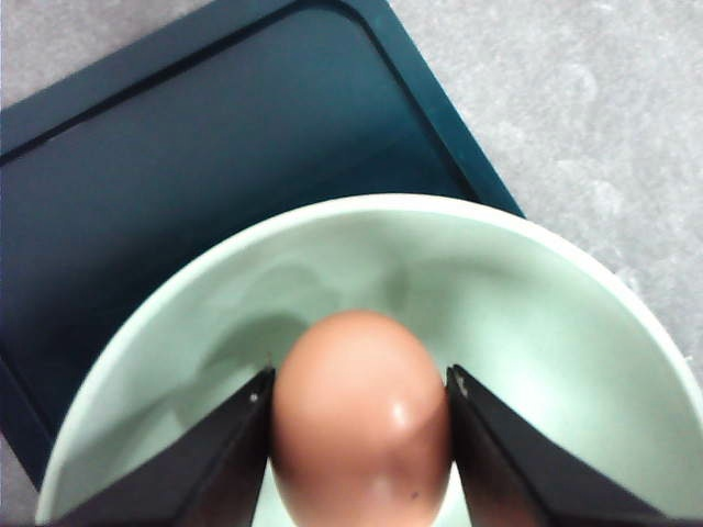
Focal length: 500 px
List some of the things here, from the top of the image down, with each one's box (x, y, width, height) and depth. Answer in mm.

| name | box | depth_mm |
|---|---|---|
| dark blue tray | [0, 0, 521, 483] | 156 |
| light green bowl | [37, 194, 666, 328] | 126 |

